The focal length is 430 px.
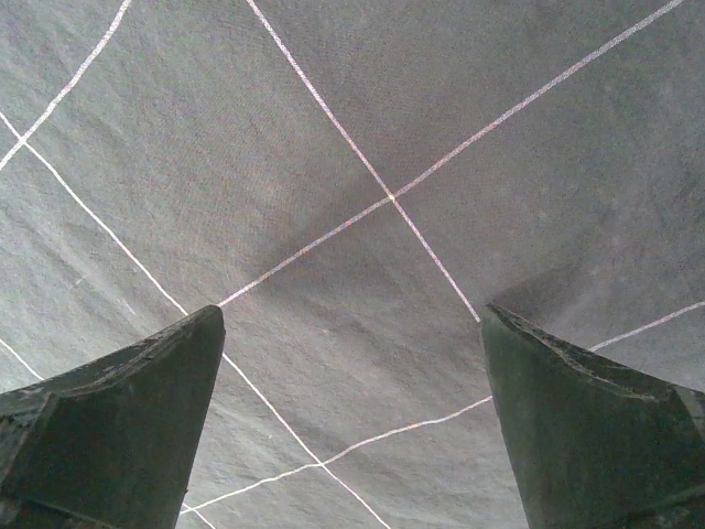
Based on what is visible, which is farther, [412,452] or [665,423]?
[412,452]

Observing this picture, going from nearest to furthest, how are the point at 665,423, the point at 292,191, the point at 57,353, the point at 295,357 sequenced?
the point at 665,423
the point at 292,191
the point at 295,357
the point at 57,353

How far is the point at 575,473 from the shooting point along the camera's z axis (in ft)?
0.284

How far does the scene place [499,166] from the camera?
0.125 meters

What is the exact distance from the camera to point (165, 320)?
17.4cm

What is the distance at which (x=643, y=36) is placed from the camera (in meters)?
0.105

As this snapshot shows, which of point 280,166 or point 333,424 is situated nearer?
point 280,166

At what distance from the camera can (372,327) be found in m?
0.158

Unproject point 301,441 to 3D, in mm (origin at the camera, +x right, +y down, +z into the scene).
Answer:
(-25, 80, 193)

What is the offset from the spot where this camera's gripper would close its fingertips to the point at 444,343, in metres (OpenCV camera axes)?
(0.034, 0.012, 0.006)

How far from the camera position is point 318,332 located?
163 millimetres

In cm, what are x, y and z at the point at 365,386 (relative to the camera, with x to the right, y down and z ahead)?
(0.4, 4.8, 17.1)

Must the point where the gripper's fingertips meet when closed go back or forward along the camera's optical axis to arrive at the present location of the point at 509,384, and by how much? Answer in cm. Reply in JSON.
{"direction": "back", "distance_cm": 2.8}

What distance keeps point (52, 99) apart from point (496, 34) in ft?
0.455

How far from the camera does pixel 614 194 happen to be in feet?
0.403

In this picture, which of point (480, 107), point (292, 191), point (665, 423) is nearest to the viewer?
point (665, 423)

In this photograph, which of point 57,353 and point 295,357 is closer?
point 295,357

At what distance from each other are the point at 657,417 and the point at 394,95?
9.7 cm

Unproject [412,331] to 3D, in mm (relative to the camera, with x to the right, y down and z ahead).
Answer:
(20, 24, 156)

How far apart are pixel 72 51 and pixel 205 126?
0.046 meters

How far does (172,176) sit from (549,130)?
118mm

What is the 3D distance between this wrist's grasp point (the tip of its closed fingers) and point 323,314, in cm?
1.4

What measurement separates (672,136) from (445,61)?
64mm

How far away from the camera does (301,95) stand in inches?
4.92

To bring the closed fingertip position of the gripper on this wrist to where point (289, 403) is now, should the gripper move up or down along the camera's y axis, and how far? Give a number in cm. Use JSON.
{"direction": "down", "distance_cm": 4.3}

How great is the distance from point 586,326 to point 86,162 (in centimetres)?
17.9

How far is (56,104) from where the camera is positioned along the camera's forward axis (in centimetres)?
13.9
